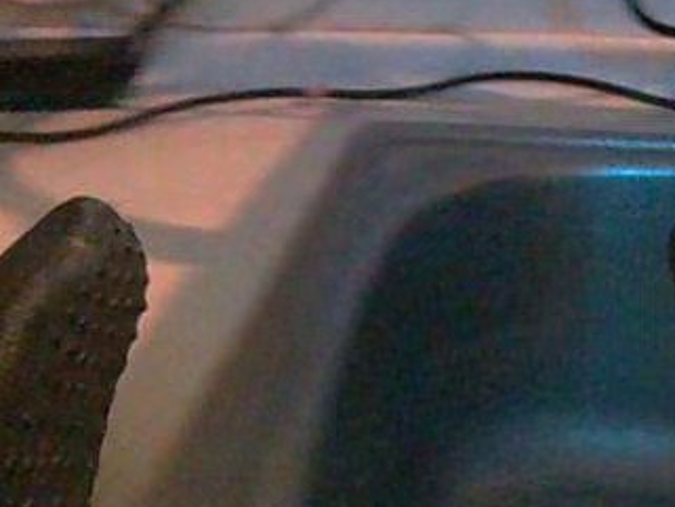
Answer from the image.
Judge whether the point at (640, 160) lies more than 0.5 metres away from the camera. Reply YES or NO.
NO.
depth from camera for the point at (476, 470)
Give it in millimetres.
The camera is 422 millimetres from the point at (476, 470).
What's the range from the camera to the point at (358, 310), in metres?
Roughly 0.296 metres from the viewpoint.
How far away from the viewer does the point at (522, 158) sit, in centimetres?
The camera is 40.7 centimetres from the point at (522, 158).
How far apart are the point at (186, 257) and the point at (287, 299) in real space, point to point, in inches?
My estimate is 2.0 inches.
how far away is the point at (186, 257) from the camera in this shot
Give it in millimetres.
I'd estimate 325 millimetres.
